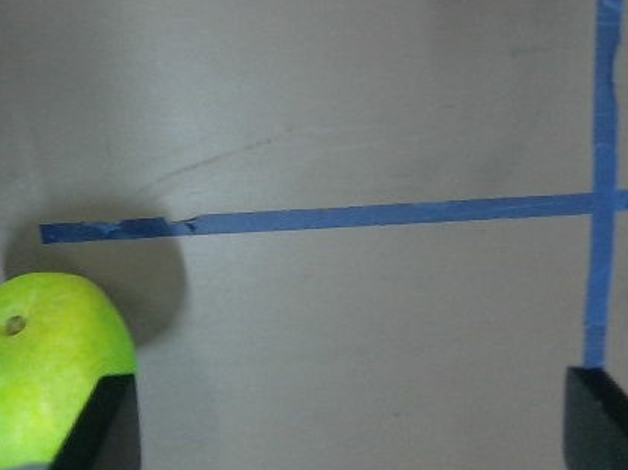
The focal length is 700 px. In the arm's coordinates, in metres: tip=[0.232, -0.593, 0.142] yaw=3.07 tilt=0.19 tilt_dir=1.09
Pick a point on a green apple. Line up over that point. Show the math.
Green apple: at (15, 366)
Going straight down, the gripper lands at: (348, 175)
Error right in the picture ~ -0.125 m
Error up in the picture ~ -0.056 m
Picture right, in the arm's axes = (cos(yaw), sin(yaw)) = (cos(3.07), sin(3.07)) = (-0.997, 0.072)
Picture up, in the arm's axes = (-sin(yaw), cos(yaw)) = (-0.072, -0.997)
Move = error right * picture right + error up * picture up = -0.125 * (-0.997, 0.072) + (-0.056) * (-0.072, -0.997) = (0.129, 0.047) m
Target = tip + move = (0.232, -0.593) + (0.129, 0.047) = (0.361, -0.546) m
Distance to move = sqrt(0.129**2 + 0.047**2) = 0.137 m
Lined up before moving (within 0.02 m)? 0.137 >= 0.02, so no
